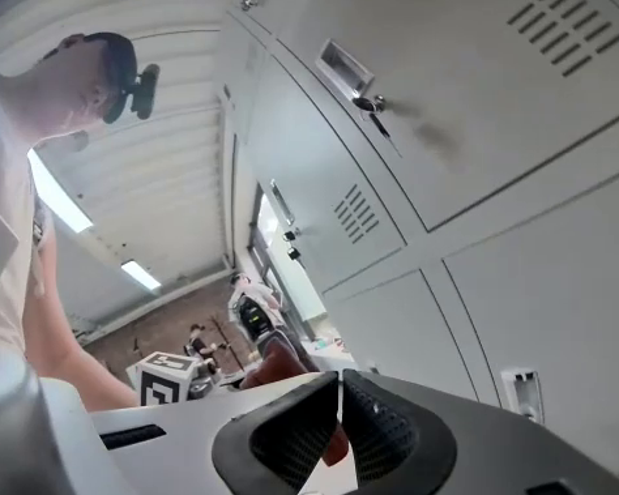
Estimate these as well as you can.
Prompt: Are the camera and the cloth seen at (277, 357) separated by more than 5 in?
[A] Yes
[B] No
Response: A

Prompt: Report the depth value at point (298, 400).
[A] 4.1 in
[B] 1.6 in
[C] 1.0 in
[D] 2.6 in
Response: D

Prompt: depth check: point (405, 123) vs point (381, 259), which is farther
[A] point (381, 259)
[B] point (405, 123)
Response: A

Prompt: Say whether point (472, 242) sits closer to the lens than point (308, 107) does.
[A] No
[B] Yes
Response: B

Prompt: Which is farther from the spot the photo was taken from, point (334, 120) or point (260, 163)?
[A] point (334, 120)
[B] point (260, 163)
Response: B

